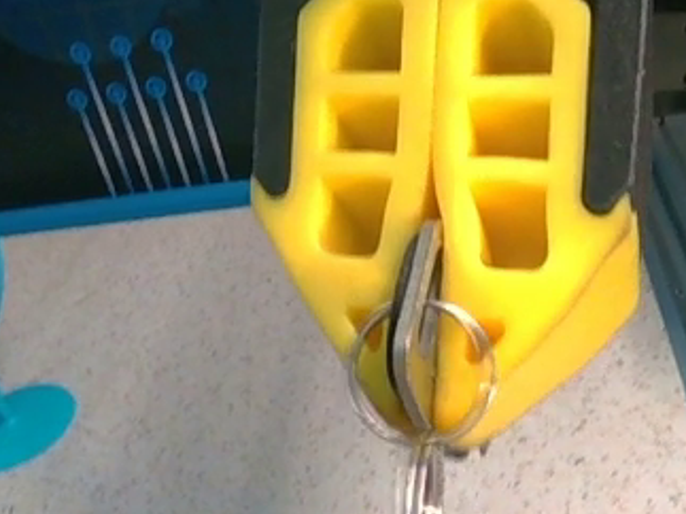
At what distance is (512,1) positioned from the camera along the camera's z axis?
0.333 feet

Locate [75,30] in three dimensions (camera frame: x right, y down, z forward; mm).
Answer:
(-219, -186, 699)

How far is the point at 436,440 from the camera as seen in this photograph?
0.342ft

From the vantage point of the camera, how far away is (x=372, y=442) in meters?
0.428

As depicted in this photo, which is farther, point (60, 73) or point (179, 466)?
point (60, 73)

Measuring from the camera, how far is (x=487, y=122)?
0.105 meters

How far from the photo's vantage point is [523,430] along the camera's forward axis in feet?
1.340

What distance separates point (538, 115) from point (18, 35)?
695mm

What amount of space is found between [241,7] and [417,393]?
0.612 metres

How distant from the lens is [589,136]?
0.098 metres

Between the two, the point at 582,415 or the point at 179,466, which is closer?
the point at 582,415

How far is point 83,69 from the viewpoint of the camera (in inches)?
28.22

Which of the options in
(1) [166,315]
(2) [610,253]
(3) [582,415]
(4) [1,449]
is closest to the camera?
(2) [610,253]

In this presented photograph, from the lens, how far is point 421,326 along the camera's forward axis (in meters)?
0.104

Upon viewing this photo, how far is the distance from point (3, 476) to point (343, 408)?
193 millimetres

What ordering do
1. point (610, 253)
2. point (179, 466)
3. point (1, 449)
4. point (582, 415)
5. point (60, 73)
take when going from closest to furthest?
point (610, 253), point (582, 415), point (179, 466), point (1, 449), point (60, 73)

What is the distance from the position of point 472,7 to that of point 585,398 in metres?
0.348

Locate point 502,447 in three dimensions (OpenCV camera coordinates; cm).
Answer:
(7.9, 9.4, 40.2)

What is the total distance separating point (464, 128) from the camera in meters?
0.103

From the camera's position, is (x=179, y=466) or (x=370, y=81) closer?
(x=370, y=81)

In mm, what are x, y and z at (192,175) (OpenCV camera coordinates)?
(-134, -73, 757)
